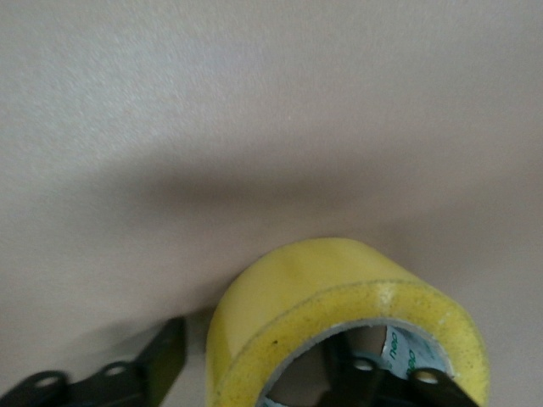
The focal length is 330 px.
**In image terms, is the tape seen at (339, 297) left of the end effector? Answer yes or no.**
No.

